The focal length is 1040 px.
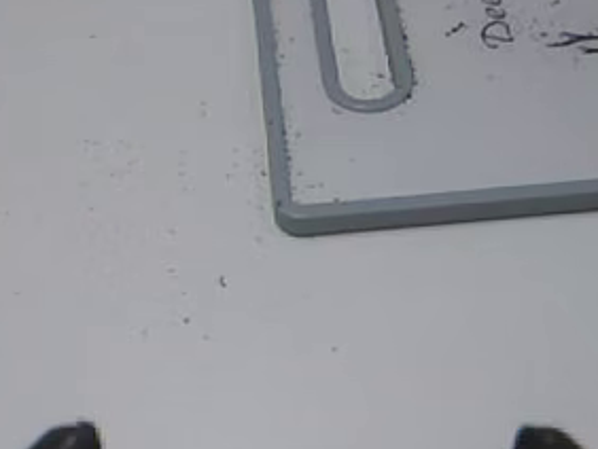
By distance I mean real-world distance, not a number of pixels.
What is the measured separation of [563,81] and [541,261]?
0.10 m

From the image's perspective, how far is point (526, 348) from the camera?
37.9 cm

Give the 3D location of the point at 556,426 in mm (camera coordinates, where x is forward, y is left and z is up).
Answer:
(359, -88, -70)

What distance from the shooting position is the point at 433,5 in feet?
1.61

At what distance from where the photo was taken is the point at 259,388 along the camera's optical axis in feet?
1.23

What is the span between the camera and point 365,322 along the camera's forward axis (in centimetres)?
39.0

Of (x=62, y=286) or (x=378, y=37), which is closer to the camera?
(x=62, y=286)

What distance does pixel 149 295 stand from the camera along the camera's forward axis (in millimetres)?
405

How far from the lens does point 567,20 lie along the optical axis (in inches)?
18.80

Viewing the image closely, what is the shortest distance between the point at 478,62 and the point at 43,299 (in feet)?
0.71

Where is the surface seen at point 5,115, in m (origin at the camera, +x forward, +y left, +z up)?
(0.471, 0.133, 0.050)

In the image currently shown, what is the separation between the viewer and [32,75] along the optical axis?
0.49m

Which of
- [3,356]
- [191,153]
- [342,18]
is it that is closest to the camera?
[3,356]

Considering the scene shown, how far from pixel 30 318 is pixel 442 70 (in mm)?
208

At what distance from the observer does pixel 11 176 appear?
0.45m

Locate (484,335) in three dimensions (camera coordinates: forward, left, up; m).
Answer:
(0.383, -0.068, -0.041)

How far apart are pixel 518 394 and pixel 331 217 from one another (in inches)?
4.03

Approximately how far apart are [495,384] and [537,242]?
67 millimetres

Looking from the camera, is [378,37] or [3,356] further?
[378,37]

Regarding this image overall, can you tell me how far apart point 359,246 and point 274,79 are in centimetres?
10.0

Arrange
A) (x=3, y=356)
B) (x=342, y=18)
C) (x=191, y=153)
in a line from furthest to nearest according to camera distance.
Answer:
(x=342, y=18), (x=191, y=153), (x=3, y=356)

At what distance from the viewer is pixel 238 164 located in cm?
44.4
